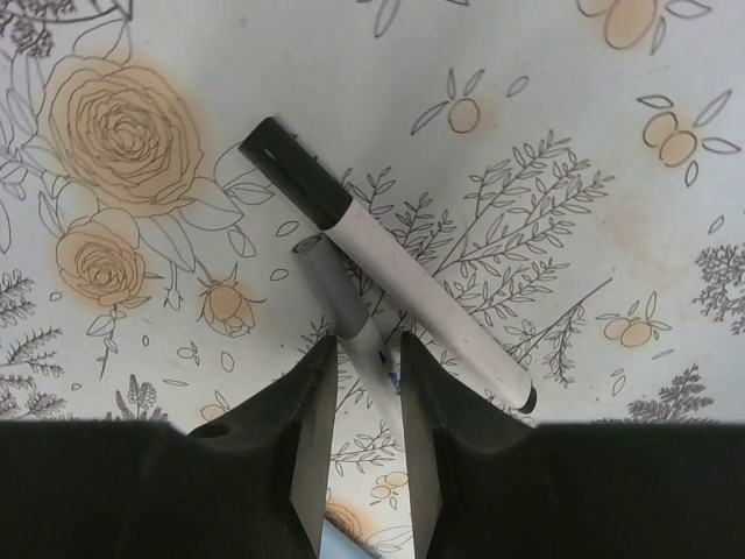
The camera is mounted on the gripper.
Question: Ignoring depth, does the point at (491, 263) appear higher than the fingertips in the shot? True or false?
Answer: True.

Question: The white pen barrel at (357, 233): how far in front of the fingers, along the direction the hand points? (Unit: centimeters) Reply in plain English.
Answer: The remaining forward travel before the fingers are even with the white pen barrel at (357, 233) is 1.0 cm.

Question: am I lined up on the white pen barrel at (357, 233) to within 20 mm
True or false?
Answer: False

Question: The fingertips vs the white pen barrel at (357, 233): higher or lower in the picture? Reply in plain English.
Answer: In the picture, the fingertips appear lower than the white pen barrel at (357, 233).

